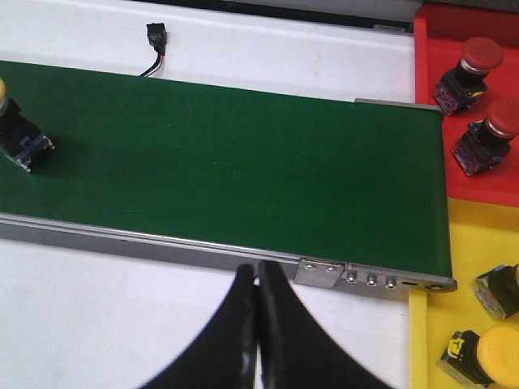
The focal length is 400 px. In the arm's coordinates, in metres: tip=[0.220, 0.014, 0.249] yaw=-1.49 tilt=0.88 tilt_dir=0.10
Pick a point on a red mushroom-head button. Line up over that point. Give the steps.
Red mushroom-head button: pixel (483, 54)
Spot straight below the gripper: (271, 361)
Offset right in the image ~ 0.201 m
Offset up in the image ~ 0.256 m
Image right, in the arm's axes = (cos(yaw), sin(yaw)) = (cos(-1.49), sin(-1.49)) = (0.081, -0.997)
Image up, in the arm's axes = (-sin(yaw), cos(yaw)) = (0.997, 0.081)
Move = offset right * image right + offset up * image up = 0.201 * (0.081, -0.997) + 0.256 * (0.997, 0.081) = (0.272, -0.180) m
New position = tip + move = (0.220, 0.014) + (0.272, -0.180) = (0.492, -0.166) m
Distance to move = sqrt(0.272**2 + (-0.180)**2) = 0.326 m
Lined up to begin with (within 0.02 m)? 0.326 >= 0.02, so no
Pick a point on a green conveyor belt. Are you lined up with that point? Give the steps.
Green conveyor belt: pixel (309, 177)
Spot straight below the gripper: (271, 361)
Offset right in the image ~ 0.034 m
Offset up in the image ~ 0.135 m
Image right, in the arm's axes = (cos(yaw), sin(yaw)) = (cos(-1.49), sin(-1.49)) = (0.081, -0.997)
Image up, in the arm's axes = (-sin(yaw), cos(yaw)) = (0.997, 0.081)
Move = offset right * image right + offset up * image up = 0.034 * (0.081, -0.997) + 0.135 * (0.997, 0.081) = (0.137, -0.023) m
New position = tip + move = (0.220, 0.014) + (0.137, -0.023) = (0.357, -0.009) m
Distance to move = sqrt(0.137**2 + (-0.023)**2) = 0.139 m
Lined up (within 0.02 m)? 0.139 >= 0.02, so no
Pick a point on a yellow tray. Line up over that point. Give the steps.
Yellow tray: pixel (483, 228)
Spot straight below the gripper: (271, 361)
Offset right in the image ~ 0.198 m
Offset up in the image ~ 0.117 m
Image right, in the arm's axes = (cos(yaw), sin(yaw)) = (cos(-1.49), sin(-1.49)) = (0.081, -0.997)
Image up, in the arm's axes = (-sin(yaw), cos(yaw)) = (0.997, 0.081)
Move = offset right * image right + offset up * image up = 0.198 * (0.081, -0.997) + 0.117 * (0.997, 0.081) = (0.133, -0.188) m
New position = tip + move = (0.220, 0.014) + (0.133, -0.188) = (0.353, -0.174) m
Distance to move = sqrt(0.133**2 + (-0.188)**2) = 0.230 m
Lined up to begin with (within 0.02 m)? 0.230 >= 0.02, so no
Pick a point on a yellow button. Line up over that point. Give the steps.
Yellow button: pixel (498, 344)
Spot straight below the gripper: (271, 361)
Offset right in the image ~ 0.146 m
Offset up in the image ~ 0.007 m
Image right, in the arm's axes = (cos(yaw), sin(yaw)) = (cos(-1.49), sin(-1.49)) = (0.081, -0.997)
Image up, in the arm's axes = (-sin(yaw), cos(yaw)) = (0.997, 0.081)
Move = offset right * image right + offset up * image up = 0.146 * (0.081, -0.997) + 0.007 * (0.997, 0.081) = (0.019, -0.145) m
New position = tip + move = (0.220, 0.014) + (0.019, -0.145) = (0.239, -0.131) m
Distance to move = sqrt(0.019**2 + (-0.145)**2) = 0.146 m
Lined up to begin with (within 0.02 m)? 0.146 >= 0.02, so no
